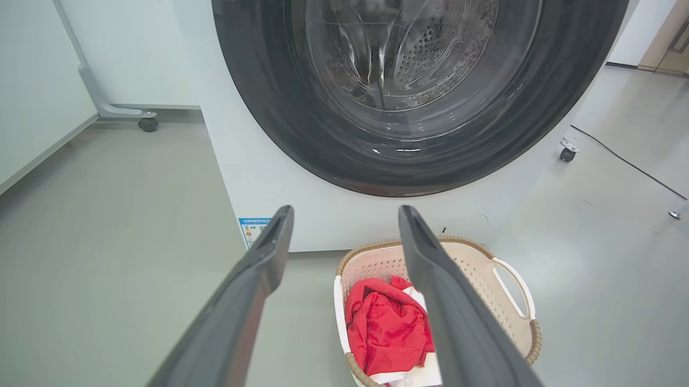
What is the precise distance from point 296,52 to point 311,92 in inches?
2.11

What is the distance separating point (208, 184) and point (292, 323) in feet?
1.674

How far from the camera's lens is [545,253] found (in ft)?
2.447

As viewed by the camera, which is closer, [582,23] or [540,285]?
[582,23]

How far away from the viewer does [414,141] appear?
426 millimetres

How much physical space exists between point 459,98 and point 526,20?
0.124 meters

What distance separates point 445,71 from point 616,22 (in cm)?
21.4

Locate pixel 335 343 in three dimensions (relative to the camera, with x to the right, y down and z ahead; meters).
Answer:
(-0.018, 0.258, 0.486)

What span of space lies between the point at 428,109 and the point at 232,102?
0.981 ft

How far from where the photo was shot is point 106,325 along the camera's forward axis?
46.8cm

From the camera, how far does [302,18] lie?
0.310 m

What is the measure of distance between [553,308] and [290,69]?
0.769 meters

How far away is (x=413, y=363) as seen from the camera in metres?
0.382

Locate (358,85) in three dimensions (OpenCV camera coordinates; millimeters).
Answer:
(21, -180, 392)

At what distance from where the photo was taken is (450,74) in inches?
15.71

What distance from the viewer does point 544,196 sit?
954 mm

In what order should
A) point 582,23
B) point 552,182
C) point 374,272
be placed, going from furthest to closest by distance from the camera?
point 552,182, point 374,272, point 582,23

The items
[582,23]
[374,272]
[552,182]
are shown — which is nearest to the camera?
[582,23]

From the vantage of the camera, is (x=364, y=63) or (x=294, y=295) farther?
(x=294, y=295)

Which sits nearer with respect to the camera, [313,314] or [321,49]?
[321,49]

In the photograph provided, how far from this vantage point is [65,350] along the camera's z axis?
42.7cm

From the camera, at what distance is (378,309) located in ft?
1.401

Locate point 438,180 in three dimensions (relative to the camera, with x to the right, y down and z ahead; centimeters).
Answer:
(16.2, -4.3, 45.1)
